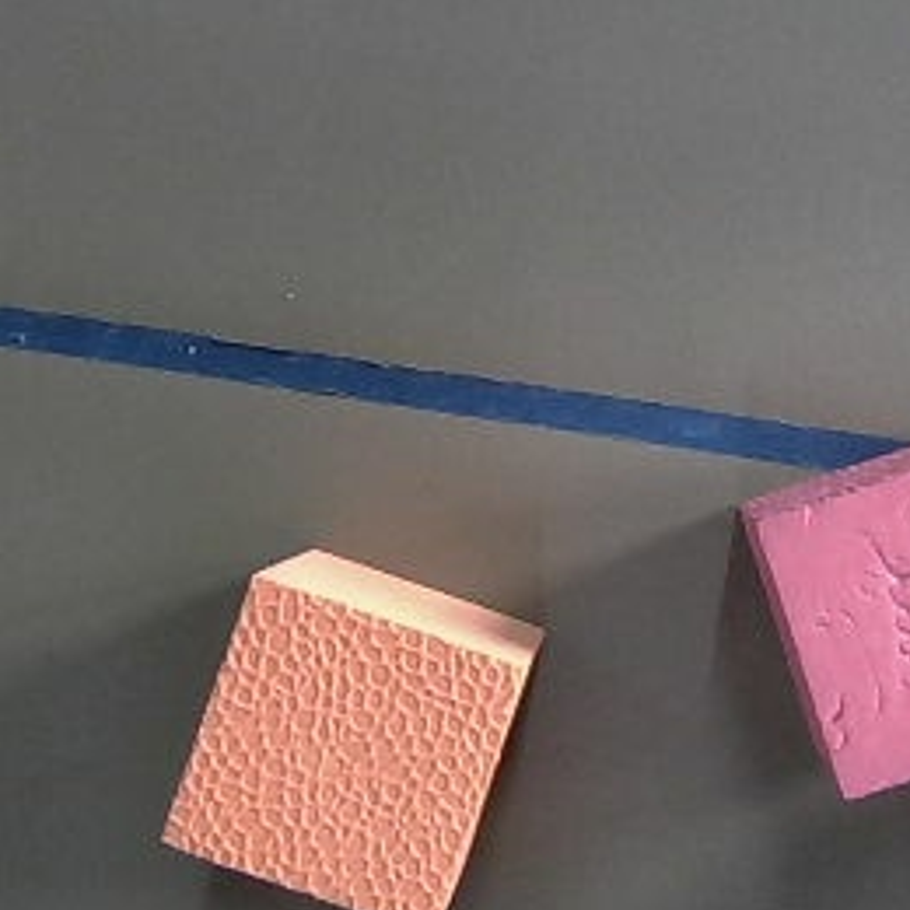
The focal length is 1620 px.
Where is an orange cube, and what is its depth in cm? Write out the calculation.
Position in the image: (369, 687)
Edge pixels: (214, 687), (488, 783)
Apparent span = sqrt((488 - 214)^2 + (783 - 687)^2) = 290 px
Actual span ≈ 6.0 cm
Distance from the camera = focal length * actual span / apparent span = 1620 * 6.0 / 290 = 33.5 cm
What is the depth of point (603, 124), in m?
0.39
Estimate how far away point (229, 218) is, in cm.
39.3
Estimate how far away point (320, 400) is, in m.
0.39
